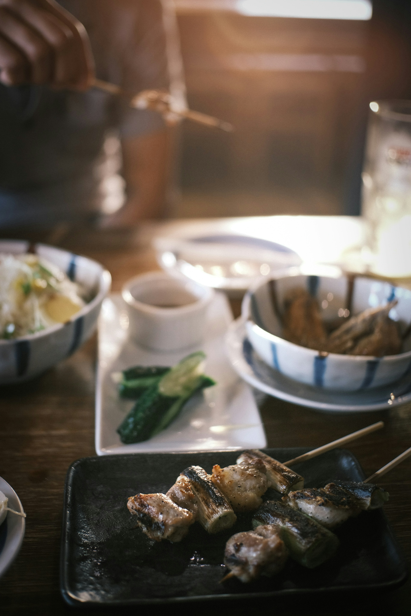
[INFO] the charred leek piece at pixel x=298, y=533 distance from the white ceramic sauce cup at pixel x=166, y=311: 20.5cm.
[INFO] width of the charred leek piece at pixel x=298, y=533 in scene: 1.8cm.
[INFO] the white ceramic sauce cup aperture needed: 6.3cm.
